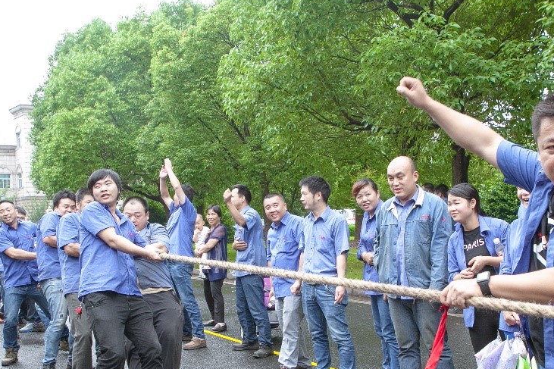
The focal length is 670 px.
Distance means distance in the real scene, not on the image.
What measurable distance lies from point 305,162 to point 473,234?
12611 mm

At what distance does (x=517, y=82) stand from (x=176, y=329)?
8424mm

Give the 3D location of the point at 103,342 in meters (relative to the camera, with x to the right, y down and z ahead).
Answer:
(-1.33, 1.21, 5.14)

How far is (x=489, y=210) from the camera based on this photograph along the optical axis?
71.5 ft

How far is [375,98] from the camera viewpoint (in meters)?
14.2

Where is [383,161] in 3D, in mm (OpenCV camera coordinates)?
(2925, -622, 18612)

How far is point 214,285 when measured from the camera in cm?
1052

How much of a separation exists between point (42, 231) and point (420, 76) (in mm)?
7445

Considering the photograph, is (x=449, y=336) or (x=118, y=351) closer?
(x=118, y=351)

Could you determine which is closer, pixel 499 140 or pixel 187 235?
pixel 499 140

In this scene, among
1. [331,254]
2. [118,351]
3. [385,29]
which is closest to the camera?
[118,351]

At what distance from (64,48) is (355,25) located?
31.1 m

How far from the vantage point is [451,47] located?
11.9m

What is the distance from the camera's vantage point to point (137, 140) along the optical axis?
2692 centimetres

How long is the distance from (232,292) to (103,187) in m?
9.88

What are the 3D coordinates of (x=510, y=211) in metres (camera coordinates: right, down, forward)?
(7.36, 0.84, 21.19)

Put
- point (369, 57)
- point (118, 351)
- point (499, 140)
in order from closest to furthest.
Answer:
point (499, 140) < point (118, 351) < point (369, 57)

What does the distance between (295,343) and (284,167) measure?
1637 cm

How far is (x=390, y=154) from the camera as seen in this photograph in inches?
645

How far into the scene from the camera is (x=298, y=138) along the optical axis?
16.7 metres

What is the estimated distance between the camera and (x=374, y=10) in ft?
47.2

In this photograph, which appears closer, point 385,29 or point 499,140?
point 499,140

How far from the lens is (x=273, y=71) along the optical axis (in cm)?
1582
